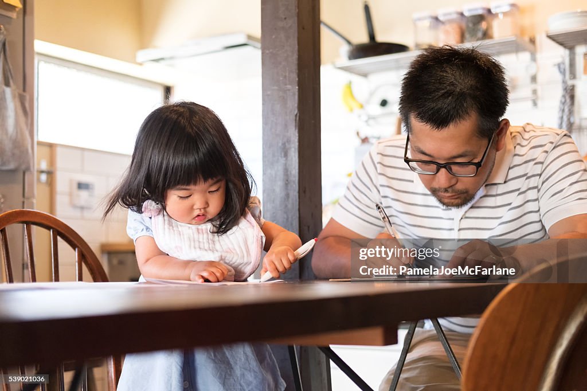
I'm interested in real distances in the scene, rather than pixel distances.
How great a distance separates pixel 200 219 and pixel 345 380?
204cm

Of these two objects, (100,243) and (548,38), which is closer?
(548,38)

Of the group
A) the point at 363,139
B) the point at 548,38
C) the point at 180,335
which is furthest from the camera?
the point at 363,139

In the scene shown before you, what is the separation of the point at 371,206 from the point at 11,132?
1942 millimetres

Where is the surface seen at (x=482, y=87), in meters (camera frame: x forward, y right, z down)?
(1.75, 0.47, -0.27)

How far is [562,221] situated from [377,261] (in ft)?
1.83

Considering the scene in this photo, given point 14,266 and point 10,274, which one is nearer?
point 10,274

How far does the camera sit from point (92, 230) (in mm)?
4641

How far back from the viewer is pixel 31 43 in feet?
11.2

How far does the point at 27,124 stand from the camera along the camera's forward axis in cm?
333

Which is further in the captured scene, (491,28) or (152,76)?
(152,76)

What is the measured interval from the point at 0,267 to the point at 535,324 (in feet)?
9.59

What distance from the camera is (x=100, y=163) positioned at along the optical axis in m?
4.77

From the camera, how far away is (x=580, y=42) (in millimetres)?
3861

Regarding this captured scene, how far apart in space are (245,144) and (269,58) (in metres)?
3.20

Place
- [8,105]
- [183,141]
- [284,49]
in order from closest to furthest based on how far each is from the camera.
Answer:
[183,141] < [284,49] < [8,105]

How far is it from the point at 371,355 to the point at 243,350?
2.01 meters

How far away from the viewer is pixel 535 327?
711 millimetres

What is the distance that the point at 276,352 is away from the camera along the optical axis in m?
1.88

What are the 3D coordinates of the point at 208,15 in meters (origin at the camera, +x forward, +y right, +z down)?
(5.00, -0.61, -1.28)

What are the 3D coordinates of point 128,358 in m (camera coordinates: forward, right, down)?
(1.41, -0.33, 0.33)

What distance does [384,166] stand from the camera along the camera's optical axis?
2.04 meters

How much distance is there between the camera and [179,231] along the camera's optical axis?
162 centimetres
